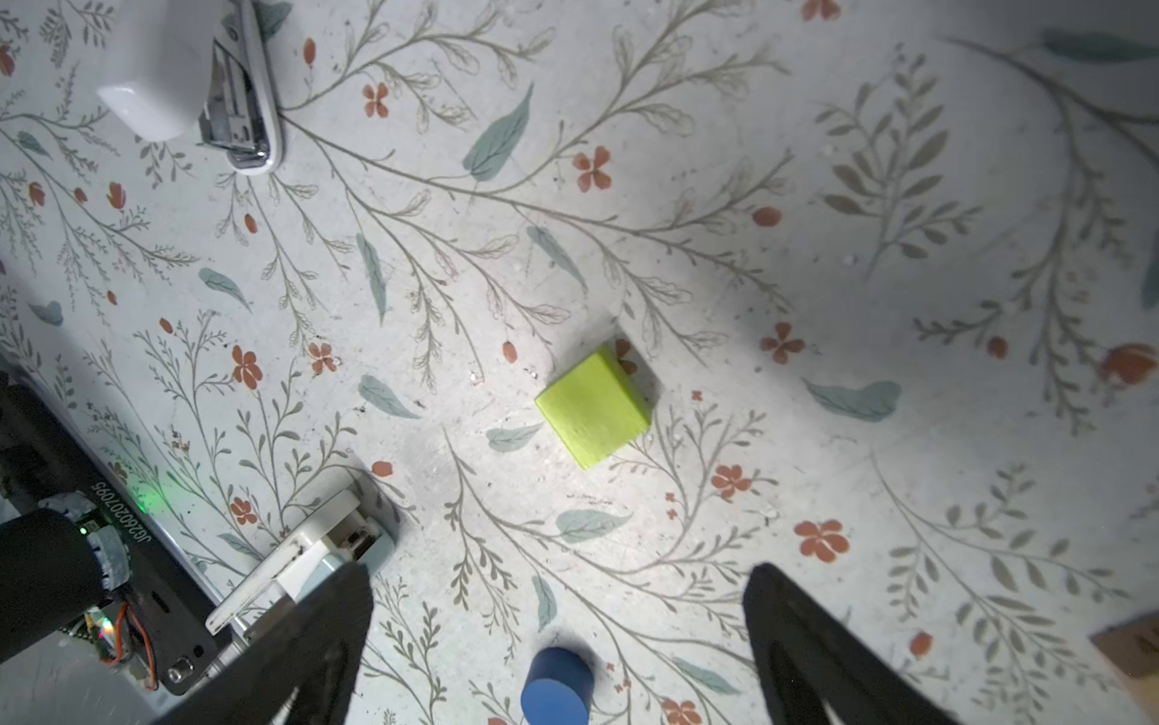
Do you know how wide the green block at pixel 593,406 is (millimeters)? Tell me briefly.
31 mm wide.
What's the depth to the green block at pixel 593,406 (millimeters)? Answer in a sentence.
It's about 140 mm away.
